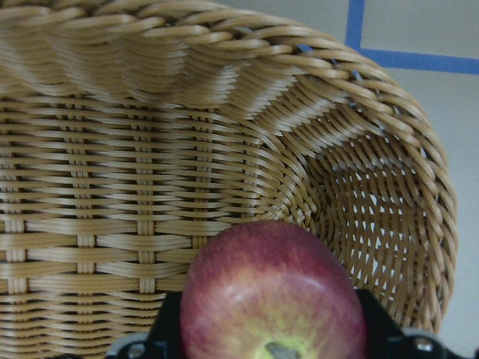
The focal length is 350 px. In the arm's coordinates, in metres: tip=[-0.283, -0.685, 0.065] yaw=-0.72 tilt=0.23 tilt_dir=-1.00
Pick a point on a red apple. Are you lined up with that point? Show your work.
Red apple: at (268, 295)
Spot straight below the gripper: (266, 304)
Gap right in the picture ≈ -0.008 m
Gap up in the picture ≈ 0.022 m
Picture right, in the arm's axes = (cos(yaw), sin(yaw)) = (cos(-0.72), sin(-0.72)) = (0.752, -0.659)
Picture up, in the arm's axes = (-sin(yaw), cos(yaw)) = (0.659, 0.752)
Move = gap right × picture right + gap up × picture up = -0.008 × (0.752, -0.659) + 0.022 × (0.659, 0.752) = (0.008, 0.022) m
New position = tip + move = (-0.283, -0.685) + (0.008, 0.022) = (-0.275, -0.663) m
Distance to move = √(0.008² + 0.022²) = 0.023 m
Lined up (within 0.02 m)? 0.023 ≥ 0.02, so no
